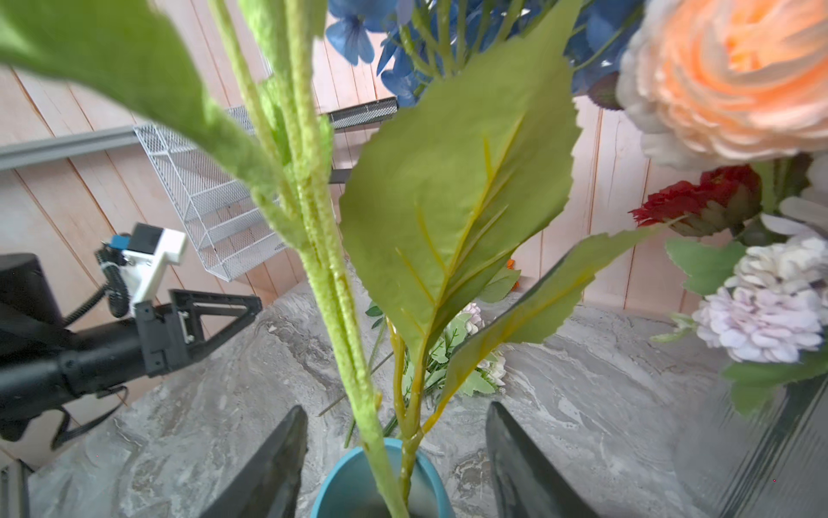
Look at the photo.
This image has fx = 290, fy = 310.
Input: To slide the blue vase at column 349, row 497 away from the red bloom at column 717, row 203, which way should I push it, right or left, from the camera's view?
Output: left
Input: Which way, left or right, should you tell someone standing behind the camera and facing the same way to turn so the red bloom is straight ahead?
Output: right
